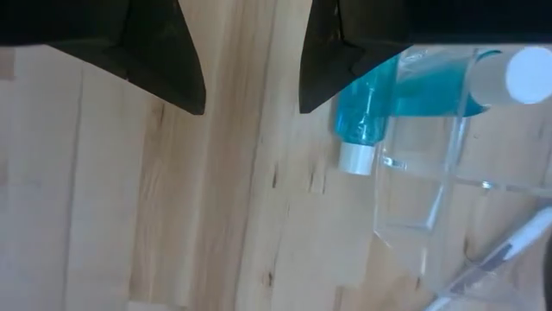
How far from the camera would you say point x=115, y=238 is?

Approx. 198 mm

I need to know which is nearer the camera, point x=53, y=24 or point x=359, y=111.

Point x=53, y=24

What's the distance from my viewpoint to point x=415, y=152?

Approx. 208 mm

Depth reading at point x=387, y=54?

Approx. 61 mm

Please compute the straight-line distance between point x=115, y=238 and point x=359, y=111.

Approx. 192 mm

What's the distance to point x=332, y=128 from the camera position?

Approx. 201 mm

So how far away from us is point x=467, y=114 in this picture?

Approx. 138 mm

